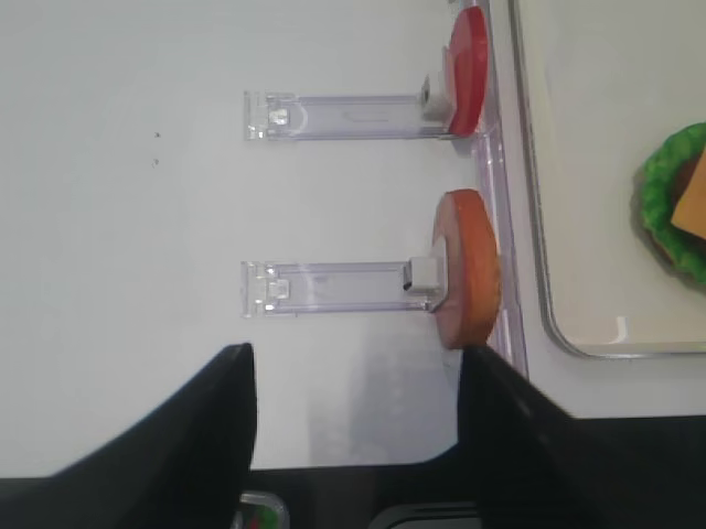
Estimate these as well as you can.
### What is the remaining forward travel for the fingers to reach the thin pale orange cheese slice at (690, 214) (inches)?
Roughly 8.4 inches.

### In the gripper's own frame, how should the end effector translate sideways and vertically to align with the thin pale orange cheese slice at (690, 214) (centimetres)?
Right: 20.7 centimetres, down: 3.7 centimetres.

